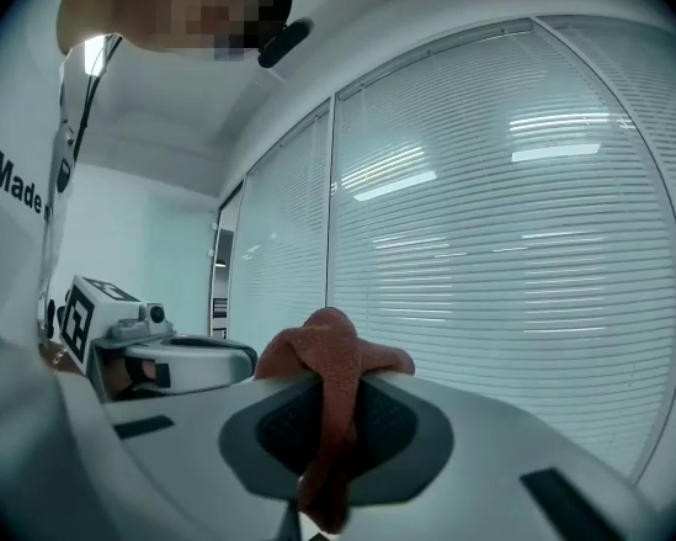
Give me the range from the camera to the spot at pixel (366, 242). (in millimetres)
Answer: 590
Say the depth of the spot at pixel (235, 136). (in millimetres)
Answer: 2009
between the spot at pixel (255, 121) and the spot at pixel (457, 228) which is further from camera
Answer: spot at pixel (255, 121)
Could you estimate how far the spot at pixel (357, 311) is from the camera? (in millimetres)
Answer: 578
